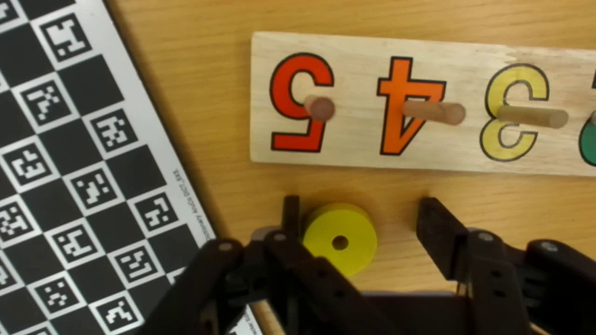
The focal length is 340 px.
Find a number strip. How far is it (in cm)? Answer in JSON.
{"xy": [467, 88], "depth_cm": 14.3}
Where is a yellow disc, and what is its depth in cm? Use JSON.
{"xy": [343, 254], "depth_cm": 16.3}
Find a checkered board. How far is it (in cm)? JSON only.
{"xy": [95, 185], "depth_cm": 15.1}
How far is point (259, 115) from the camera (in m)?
0.143
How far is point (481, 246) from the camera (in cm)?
11.7
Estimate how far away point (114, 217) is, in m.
0.155
